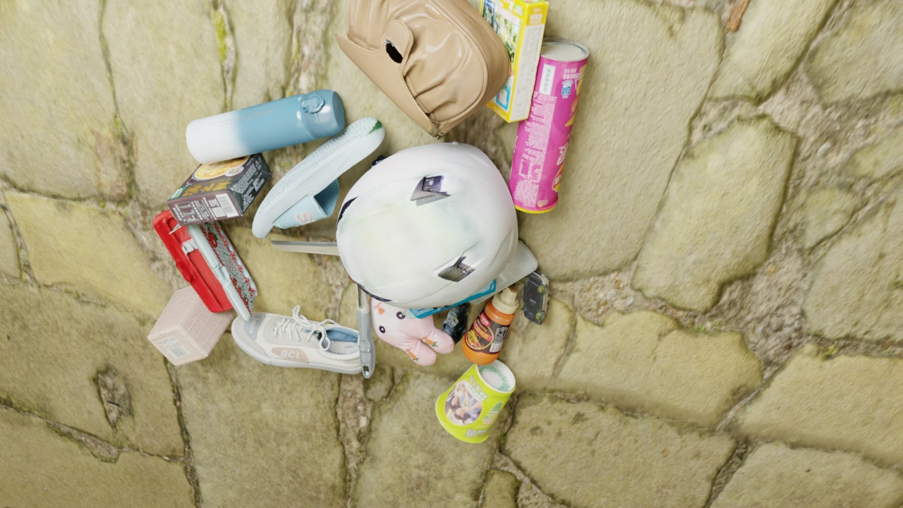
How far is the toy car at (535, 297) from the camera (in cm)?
100.2
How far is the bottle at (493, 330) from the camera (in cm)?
104.1
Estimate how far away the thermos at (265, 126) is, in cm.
87.0
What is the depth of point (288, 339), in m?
1.056
